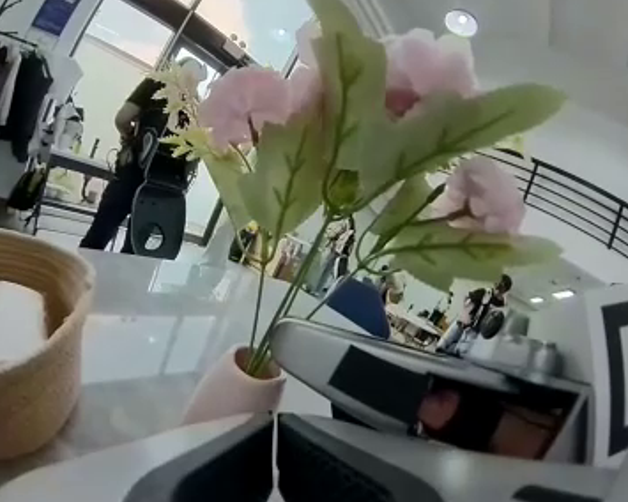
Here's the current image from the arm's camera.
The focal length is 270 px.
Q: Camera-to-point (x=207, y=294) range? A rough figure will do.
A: Around 21 inches.
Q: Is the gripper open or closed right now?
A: It looks closed or almost closed, with only a thin gap between its fingers.
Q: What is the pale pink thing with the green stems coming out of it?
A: It is a small vase holding flowers.
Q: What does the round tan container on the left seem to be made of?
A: It seems to be made of a woven, rope-like fiber.
